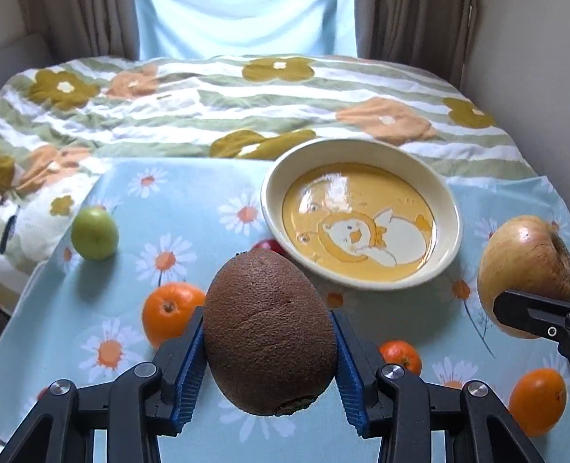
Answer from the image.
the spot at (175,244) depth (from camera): 28cm.
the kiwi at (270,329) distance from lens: 9cm.
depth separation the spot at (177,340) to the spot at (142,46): 116cm.
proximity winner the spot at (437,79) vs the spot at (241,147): The spot at (241,147).
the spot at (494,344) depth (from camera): 21cm.
